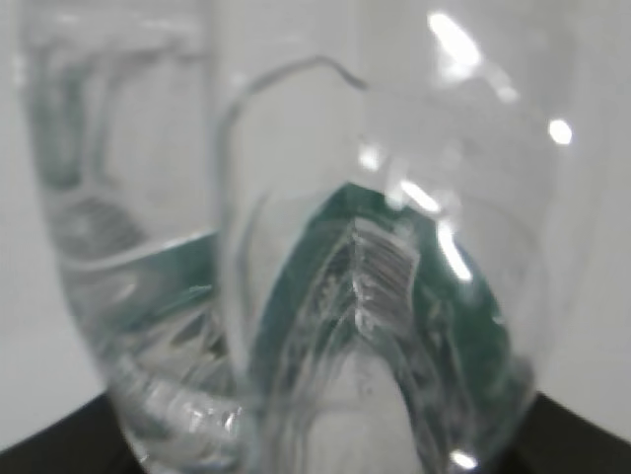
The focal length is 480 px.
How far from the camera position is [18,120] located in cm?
26.1

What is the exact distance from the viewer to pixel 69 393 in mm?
312

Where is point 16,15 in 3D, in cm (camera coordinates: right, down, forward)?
(-15.9, -10.8, 25.7)

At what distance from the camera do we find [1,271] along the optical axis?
25.7 cm

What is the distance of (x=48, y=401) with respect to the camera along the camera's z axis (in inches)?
11.64

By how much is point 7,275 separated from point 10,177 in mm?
52

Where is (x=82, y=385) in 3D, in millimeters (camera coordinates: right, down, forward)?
(-156, 110, 323)

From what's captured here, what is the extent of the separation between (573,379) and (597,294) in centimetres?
6.0

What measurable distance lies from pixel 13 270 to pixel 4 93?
0.093 metres

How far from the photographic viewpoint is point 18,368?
0.893 ft

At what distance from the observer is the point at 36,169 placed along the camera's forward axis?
10.74 inches

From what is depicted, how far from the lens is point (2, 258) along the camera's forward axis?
257 mm

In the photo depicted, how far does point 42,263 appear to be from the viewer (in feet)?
0.931

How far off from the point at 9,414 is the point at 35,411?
0.020 m
